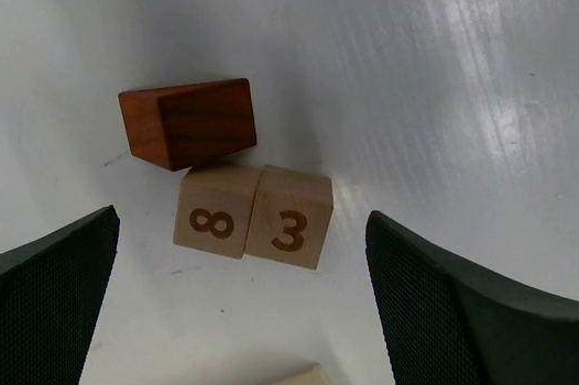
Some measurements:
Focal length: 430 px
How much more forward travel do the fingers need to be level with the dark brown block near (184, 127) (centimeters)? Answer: about 3.6 cm
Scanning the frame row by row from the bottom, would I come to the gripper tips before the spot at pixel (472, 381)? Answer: no
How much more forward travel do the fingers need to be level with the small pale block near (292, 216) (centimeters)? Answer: about 1.0 cm
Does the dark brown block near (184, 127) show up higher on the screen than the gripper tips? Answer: yes
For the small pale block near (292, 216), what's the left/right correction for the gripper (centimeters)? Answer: 1.9 cm to the right
